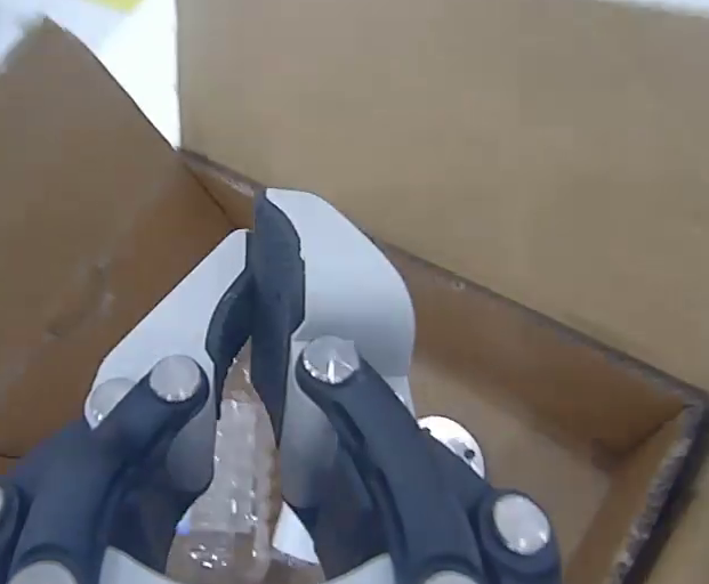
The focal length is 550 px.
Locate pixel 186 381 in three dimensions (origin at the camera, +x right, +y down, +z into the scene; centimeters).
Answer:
(-2.7, 1.4, 8.3)

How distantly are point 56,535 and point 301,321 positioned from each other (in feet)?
0.162

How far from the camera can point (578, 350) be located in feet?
0.780

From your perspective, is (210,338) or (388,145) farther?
(388,145)

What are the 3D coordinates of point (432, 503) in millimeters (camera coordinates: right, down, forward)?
(9, 26, 73)

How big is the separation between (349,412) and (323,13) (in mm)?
207

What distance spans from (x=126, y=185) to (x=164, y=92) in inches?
13.43

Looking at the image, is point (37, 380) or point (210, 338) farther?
point (37, 380)

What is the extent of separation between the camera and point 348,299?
0.099m

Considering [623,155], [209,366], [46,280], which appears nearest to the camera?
[209,366]

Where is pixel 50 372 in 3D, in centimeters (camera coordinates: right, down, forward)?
(-19.3, 5.3, 32.2)

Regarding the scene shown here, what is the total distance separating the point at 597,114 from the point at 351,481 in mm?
162

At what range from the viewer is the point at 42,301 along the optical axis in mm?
293

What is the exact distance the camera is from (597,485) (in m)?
0.353

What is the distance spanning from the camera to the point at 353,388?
8.5cm

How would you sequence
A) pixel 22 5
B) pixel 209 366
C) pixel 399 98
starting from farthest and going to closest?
pixel 22 5
pixel 399 98
pixel 209 366

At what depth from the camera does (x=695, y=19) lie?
0.166 metres

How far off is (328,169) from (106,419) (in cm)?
21.0

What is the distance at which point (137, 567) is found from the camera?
0.062 metres

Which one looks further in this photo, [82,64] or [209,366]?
[82,64]

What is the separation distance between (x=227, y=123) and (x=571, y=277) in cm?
19.3

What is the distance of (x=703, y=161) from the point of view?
0.181 meters

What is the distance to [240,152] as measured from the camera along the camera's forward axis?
302mm
